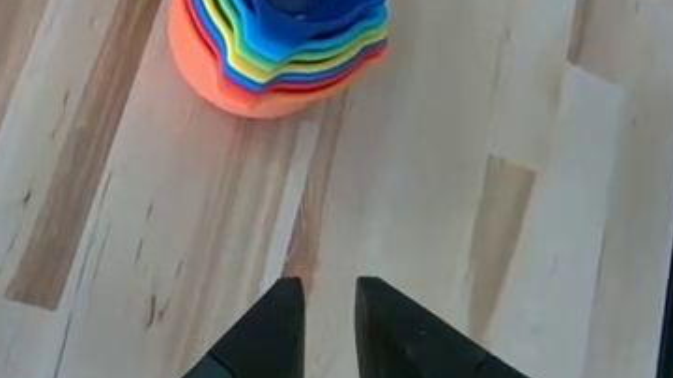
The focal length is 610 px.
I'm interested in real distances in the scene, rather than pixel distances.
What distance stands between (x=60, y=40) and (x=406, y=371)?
9.08 inches

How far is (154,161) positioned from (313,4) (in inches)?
3.75

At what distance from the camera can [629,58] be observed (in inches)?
14.87

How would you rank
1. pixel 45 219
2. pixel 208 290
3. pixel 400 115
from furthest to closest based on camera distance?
1. pixel 400 115
2. pixel 208 290
3. pixel 45 219

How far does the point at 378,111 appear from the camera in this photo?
30.5 centimetres

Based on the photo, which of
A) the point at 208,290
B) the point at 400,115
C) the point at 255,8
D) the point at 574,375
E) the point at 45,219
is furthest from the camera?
the point at 574,375

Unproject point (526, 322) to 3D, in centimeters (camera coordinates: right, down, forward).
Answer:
(9.8, 7.0, 32.3)

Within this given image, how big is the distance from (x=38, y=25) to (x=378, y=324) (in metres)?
0.225

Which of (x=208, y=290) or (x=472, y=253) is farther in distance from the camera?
(x=472, y=253)

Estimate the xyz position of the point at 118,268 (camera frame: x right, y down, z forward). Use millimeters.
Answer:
(-91, 33, 246)

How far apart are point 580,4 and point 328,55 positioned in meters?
0.214

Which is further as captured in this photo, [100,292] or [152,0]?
[152,0]

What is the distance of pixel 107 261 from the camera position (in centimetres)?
24.5

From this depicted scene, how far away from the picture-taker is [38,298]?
232 mm

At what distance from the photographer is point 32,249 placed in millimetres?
234

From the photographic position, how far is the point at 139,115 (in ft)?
0.848

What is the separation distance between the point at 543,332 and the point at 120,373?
0.703 feet

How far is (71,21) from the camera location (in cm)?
25.2

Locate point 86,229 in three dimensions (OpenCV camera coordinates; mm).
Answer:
(-104, 17, 243)

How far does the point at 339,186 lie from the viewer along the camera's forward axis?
29.1 cm

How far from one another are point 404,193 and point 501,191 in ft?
0.190

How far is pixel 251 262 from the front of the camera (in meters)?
0.269

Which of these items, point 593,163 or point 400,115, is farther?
point 593,163
